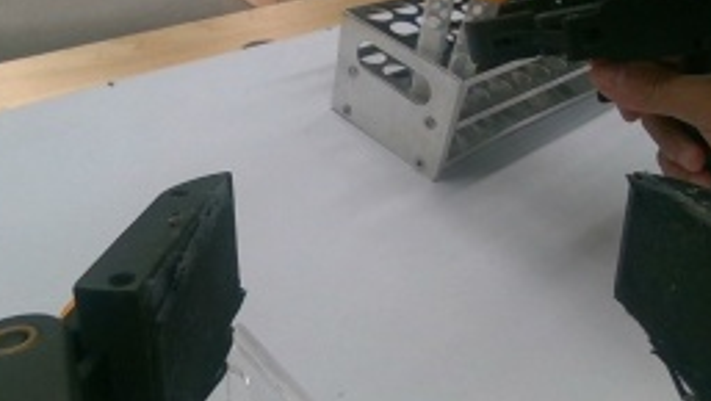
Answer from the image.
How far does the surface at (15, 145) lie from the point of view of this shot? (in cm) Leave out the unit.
35.8
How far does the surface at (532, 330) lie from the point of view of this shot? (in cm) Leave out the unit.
29.6
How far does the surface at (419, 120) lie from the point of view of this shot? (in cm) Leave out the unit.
36.9
